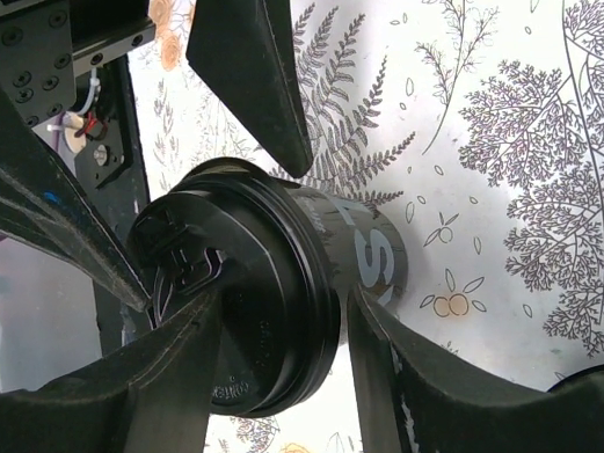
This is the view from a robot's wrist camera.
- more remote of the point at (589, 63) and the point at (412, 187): The point at (412, 187).
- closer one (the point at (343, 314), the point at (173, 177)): The point at (343, 314).
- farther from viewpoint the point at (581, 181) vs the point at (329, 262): The point at (581, 181).
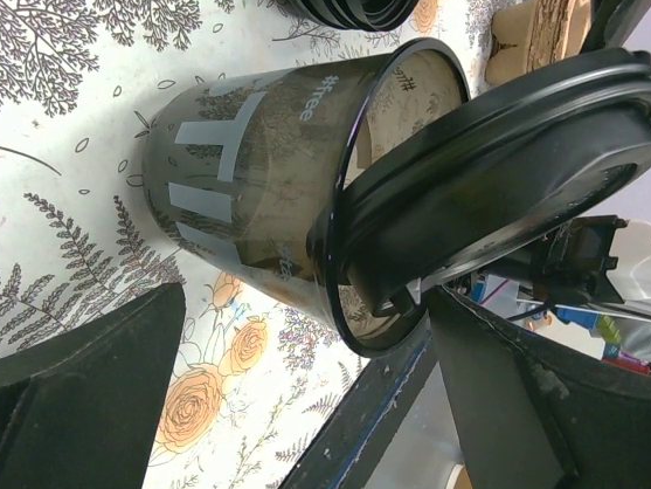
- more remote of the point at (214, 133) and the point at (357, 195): The point at (214, 133).
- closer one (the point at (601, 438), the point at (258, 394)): The point at (601, 438).
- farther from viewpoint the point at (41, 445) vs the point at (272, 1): The point at (272, 1).
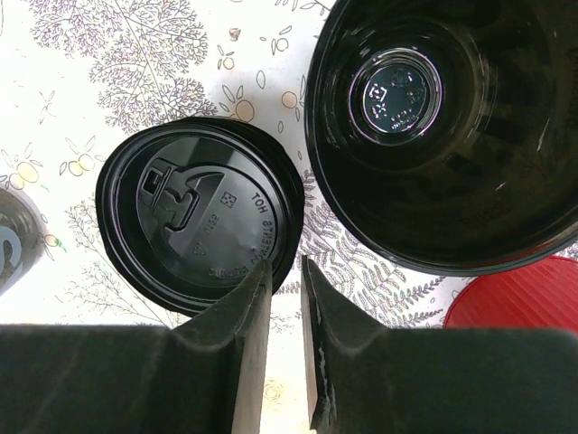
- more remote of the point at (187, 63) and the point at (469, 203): The point at (187, 63).
